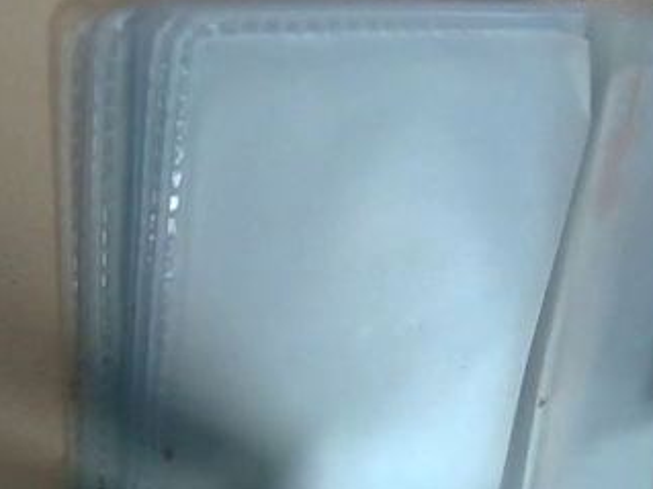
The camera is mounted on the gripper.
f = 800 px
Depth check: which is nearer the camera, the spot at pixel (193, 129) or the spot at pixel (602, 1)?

spot at pixel (193, 129)

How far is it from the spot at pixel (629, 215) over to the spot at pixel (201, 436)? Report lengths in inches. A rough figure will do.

3

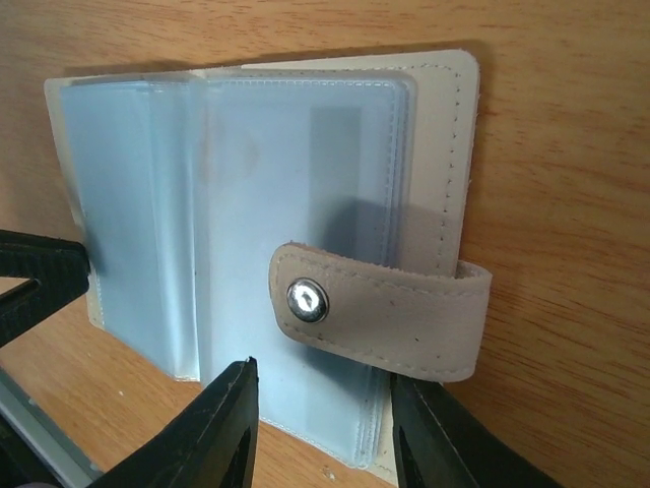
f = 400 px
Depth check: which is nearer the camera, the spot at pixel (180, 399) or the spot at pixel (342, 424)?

spot at pixel (342, 424)

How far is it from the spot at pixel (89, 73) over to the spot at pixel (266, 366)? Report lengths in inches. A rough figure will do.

5

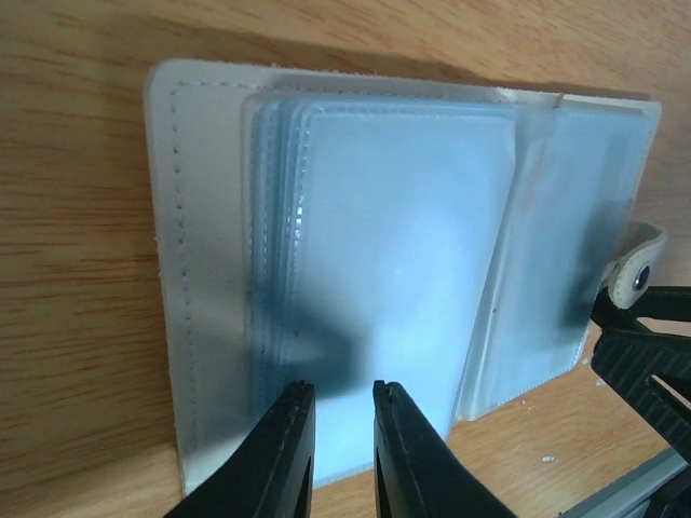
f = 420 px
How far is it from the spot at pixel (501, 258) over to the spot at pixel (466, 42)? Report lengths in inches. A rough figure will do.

2

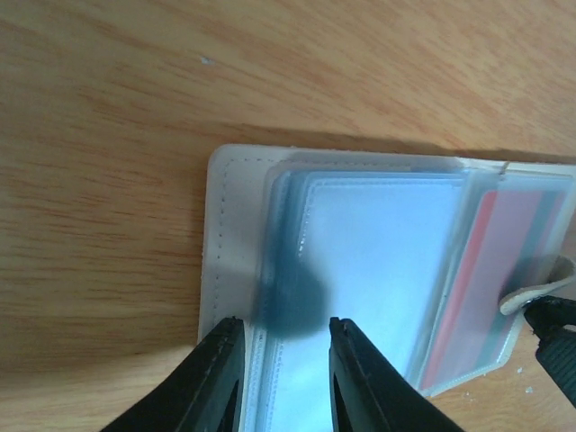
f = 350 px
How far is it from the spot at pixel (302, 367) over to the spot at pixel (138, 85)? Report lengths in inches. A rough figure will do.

4

